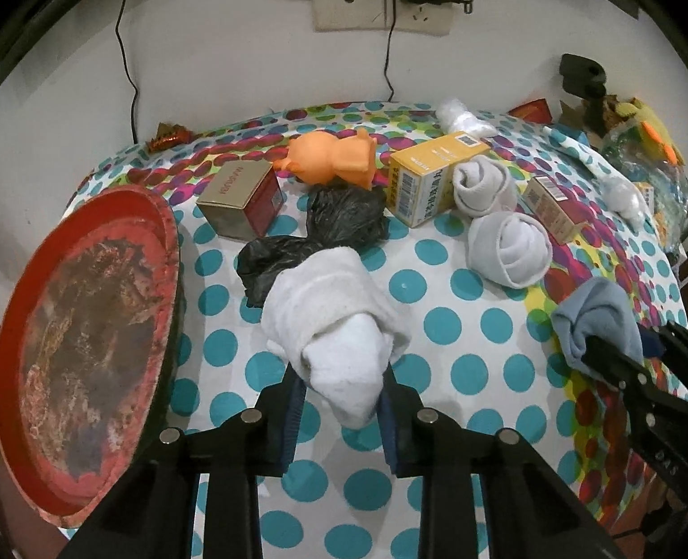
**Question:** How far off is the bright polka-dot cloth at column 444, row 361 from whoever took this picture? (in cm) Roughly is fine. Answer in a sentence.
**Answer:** The bright polka-dot cloth at column 444, row 361 appears at a camera distance of 14 centimetres.

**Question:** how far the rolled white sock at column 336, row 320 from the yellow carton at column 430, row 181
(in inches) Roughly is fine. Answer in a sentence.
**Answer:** A straight line from the rolled white sock at column 336, row 320 to the yellow carton at column 430, row 181 would be 5 inches long.

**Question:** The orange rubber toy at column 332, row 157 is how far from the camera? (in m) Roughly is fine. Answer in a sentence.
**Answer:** The range from the camera to the orange rubber toy at column 332, row 157 is 0.19 metres.

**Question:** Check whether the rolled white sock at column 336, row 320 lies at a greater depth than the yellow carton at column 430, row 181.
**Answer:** no

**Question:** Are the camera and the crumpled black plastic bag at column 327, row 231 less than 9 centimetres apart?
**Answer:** no

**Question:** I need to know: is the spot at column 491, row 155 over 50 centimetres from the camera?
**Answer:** no

